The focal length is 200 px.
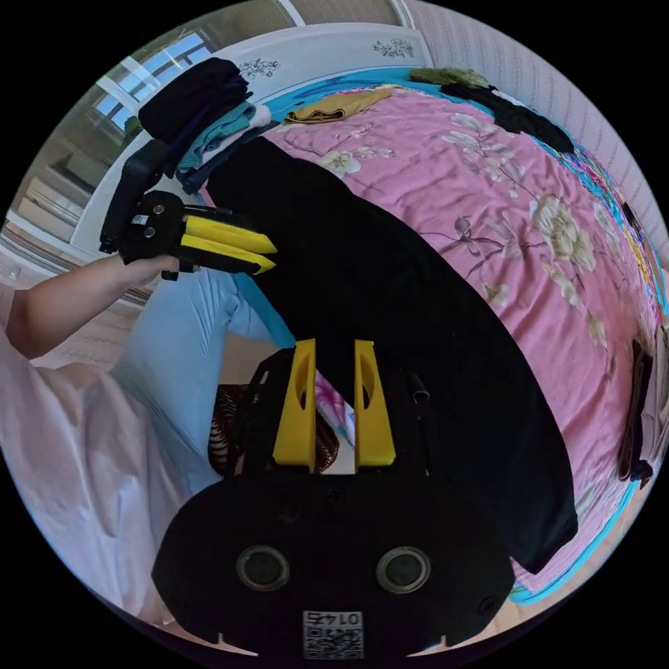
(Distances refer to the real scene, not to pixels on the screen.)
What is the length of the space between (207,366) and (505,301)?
0.477 m

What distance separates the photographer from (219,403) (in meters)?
0.396

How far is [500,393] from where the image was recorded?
6.47 inches

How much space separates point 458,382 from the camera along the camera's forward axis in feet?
0.574

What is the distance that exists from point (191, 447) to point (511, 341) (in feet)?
1.548

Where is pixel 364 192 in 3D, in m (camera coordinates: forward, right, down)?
(0.246, 0.044, -0.226)

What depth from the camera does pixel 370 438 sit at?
6.5 cm

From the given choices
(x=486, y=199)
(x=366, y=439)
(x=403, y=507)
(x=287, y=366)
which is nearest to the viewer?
(x=403, y=507)

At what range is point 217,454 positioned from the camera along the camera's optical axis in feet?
0.983

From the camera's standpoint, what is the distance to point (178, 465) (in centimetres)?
19.3

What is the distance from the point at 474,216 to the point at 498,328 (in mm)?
166

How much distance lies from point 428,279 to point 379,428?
0.187 m

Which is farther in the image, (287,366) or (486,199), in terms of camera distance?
(486,199)

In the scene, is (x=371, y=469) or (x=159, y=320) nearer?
(x=371, y=469)

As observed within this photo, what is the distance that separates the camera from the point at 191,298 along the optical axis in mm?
312

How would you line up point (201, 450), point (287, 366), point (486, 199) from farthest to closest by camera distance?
point (201, 450) > point (486, 199) > point (287, 366)

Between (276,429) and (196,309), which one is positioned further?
(196,309)

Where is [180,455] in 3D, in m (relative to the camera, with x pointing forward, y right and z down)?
(0.210, -0.231, 0.169)

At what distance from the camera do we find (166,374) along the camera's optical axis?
0.828 feet

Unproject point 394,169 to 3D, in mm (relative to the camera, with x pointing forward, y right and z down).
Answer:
(241, 99, -283)

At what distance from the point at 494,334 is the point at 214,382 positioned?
0.455 m

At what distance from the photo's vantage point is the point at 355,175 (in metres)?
0.254

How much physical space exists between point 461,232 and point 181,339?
468 mm
